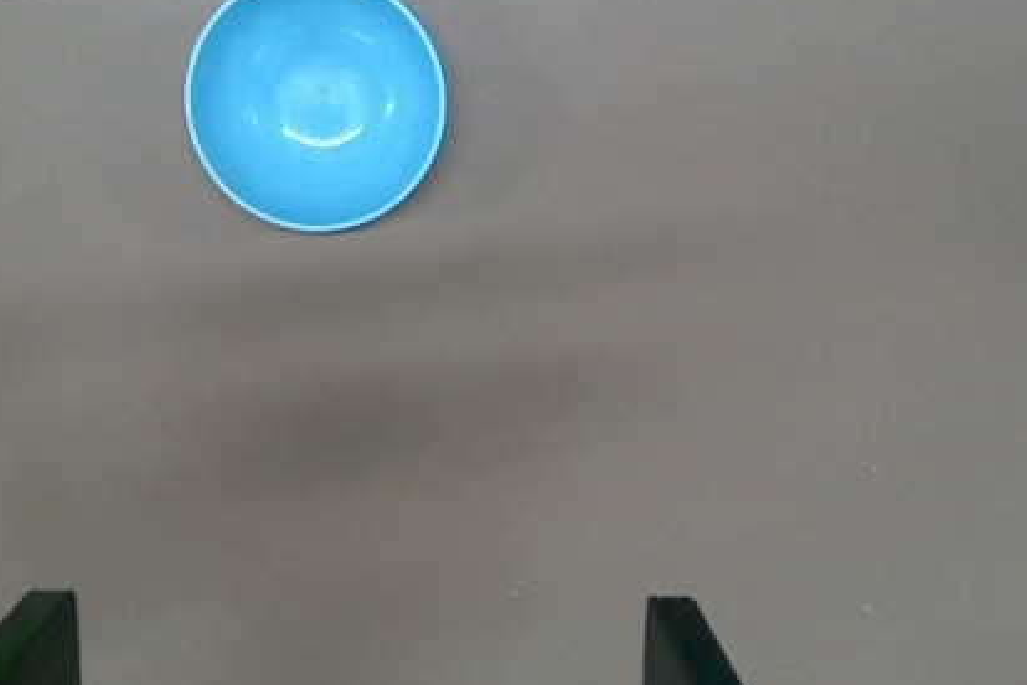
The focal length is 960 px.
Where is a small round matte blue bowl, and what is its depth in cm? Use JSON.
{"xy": [316, 88], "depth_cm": 53.7}
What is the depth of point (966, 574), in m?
0.622
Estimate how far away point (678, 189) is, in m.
0.565
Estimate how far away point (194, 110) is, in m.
0.500
